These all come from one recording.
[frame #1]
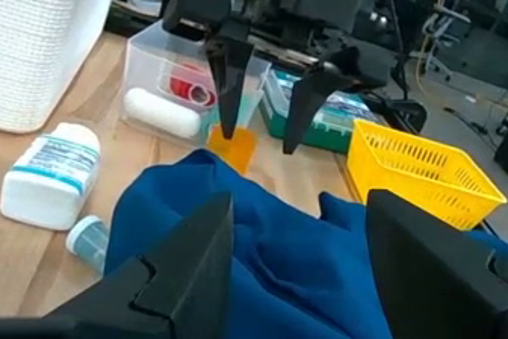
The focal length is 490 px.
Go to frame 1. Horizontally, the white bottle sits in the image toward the left.
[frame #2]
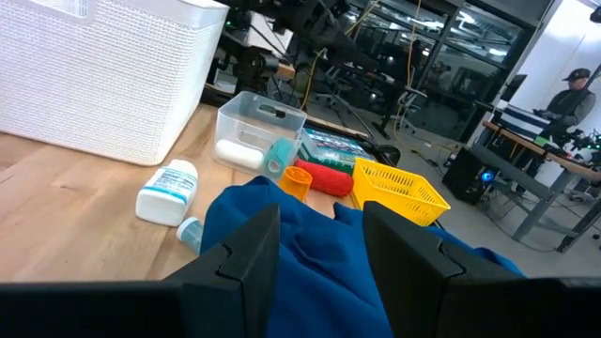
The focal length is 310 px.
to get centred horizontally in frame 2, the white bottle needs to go right.
